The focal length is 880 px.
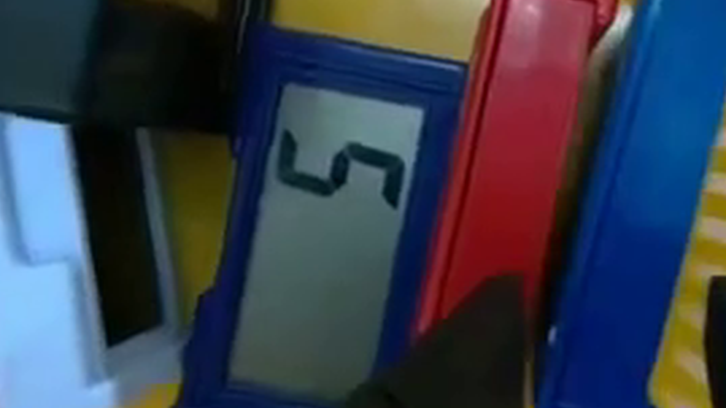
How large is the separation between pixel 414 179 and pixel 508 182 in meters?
0.02

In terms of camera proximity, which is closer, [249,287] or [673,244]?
[673,244]

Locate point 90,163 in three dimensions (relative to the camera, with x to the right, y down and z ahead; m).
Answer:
(-0.033, -0.005, 0.118)

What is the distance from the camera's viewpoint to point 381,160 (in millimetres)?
129

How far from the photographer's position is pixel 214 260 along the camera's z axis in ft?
0.46

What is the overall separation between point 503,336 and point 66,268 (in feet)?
0.19

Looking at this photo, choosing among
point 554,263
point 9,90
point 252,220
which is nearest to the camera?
point 9,90

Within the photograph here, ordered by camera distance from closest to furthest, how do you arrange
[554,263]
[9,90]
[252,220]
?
1. [9,90]
2. [554,263]
3. [252,220]

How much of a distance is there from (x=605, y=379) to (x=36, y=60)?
7.2 cm

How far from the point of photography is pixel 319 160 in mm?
130

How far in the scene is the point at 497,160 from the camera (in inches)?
4.19

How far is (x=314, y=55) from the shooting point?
131 mm

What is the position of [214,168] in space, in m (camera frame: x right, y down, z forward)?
(-0.022, -0.006, 0.141)

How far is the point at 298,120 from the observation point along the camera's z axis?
13.1cm

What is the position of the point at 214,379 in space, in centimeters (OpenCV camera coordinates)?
(-2.0, 2.5, 13.3)

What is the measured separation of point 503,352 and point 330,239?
5.1 cm

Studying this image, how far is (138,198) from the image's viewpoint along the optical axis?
0.420ft

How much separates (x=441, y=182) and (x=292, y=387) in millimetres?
37

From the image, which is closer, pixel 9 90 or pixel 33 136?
pixel 9 90

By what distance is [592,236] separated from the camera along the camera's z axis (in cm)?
10.6

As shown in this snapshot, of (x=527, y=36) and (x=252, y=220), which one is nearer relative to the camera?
(x=527, y=36)

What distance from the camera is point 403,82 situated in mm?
128
